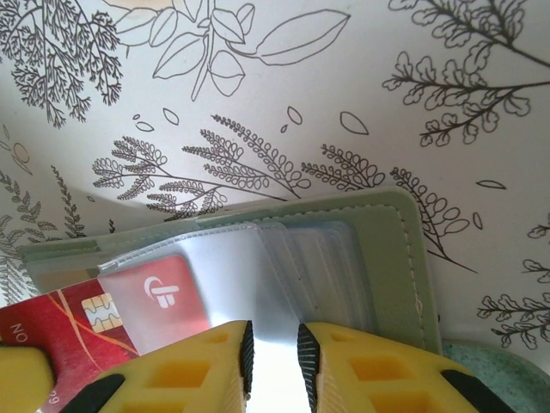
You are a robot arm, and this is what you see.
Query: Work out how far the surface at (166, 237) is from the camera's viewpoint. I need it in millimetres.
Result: The depth is 101 millimetres.
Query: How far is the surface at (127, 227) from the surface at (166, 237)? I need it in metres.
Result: About 0.02 metres.
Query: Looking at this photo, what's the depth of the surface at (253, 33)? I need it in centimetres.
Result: It's about 7 centimetres away.
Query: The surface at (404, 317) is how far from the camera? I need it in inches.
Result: Somewhere near 3 inches.
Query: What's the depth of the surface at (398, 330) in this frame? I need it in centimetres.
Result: Depth: 8 centimetres.
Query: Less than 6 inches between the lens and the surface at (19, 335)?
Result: Yes.
